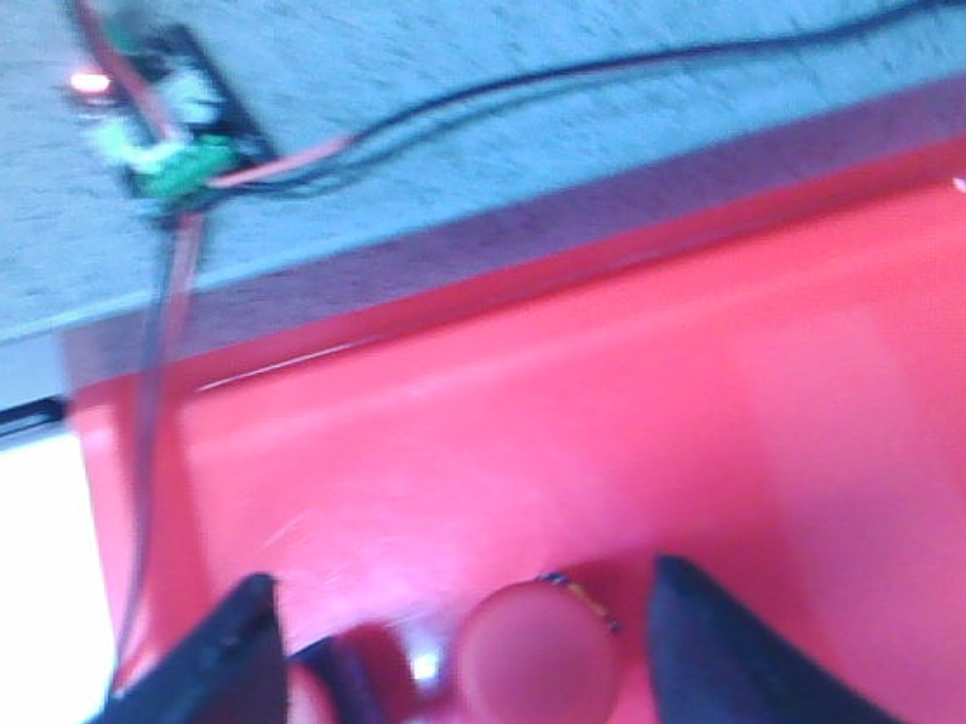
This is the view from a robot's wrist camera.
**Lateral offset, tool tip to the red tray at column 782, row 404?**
4.0 inches right

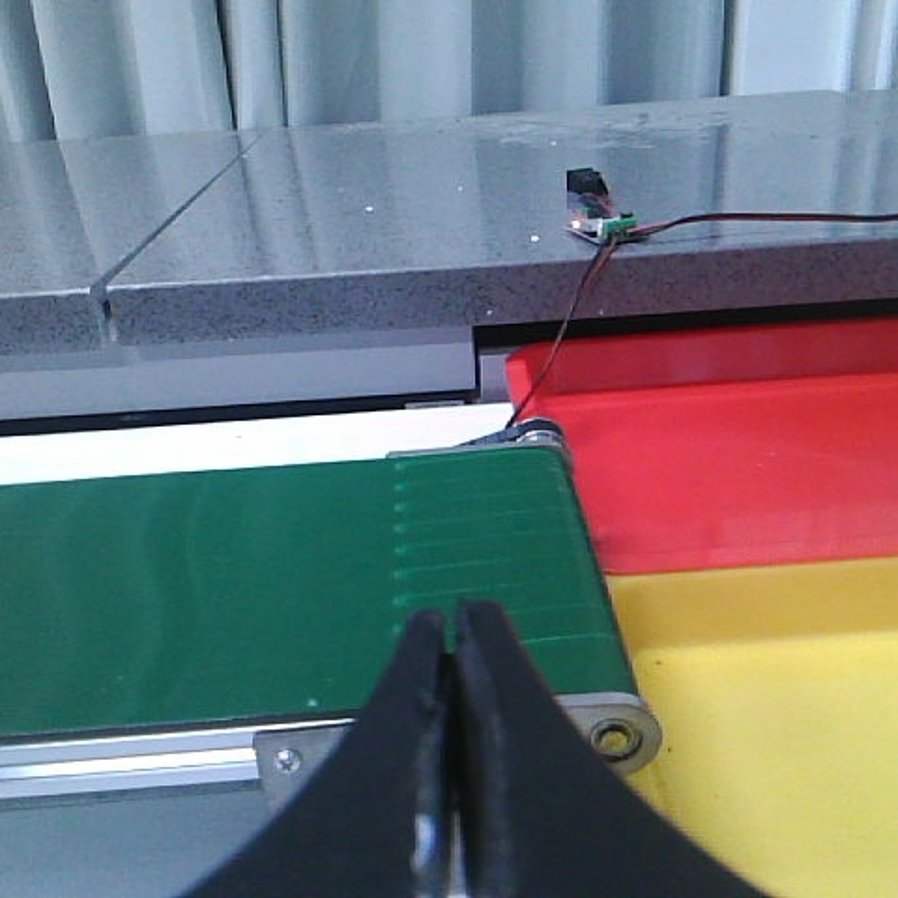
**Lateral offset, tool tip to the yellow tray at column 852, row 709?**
5.7 inches right

